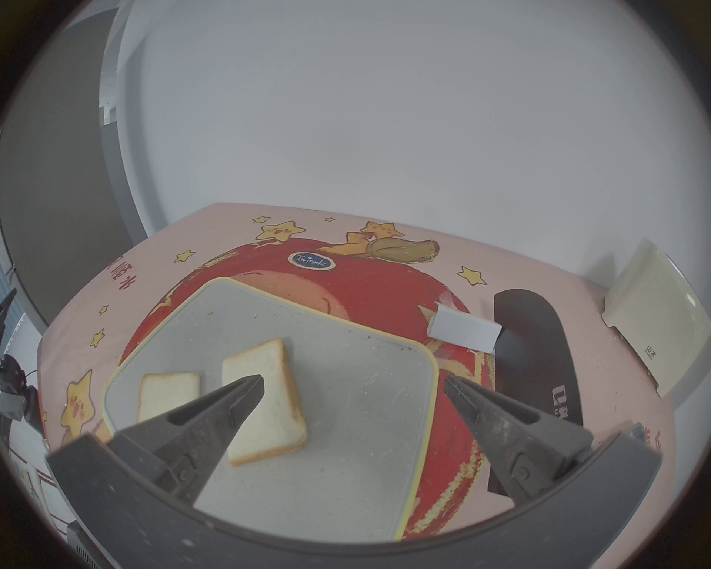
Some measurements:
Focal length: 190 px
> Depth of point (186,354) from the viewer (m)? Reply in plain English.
It's about 0.128 metres away.
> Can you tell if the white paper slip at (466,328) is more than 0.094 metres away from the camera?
Yes.
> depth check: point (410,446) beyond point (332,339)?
No.
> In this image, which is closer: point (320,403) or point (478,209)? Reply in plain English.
Point (320,403), by the look of it.
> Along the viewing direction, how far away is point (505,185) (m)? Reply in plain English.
It's 0.249 metres away.
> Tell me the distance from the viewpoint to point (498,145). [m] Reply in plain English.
The camera is 0.217 metres from point (498,145).
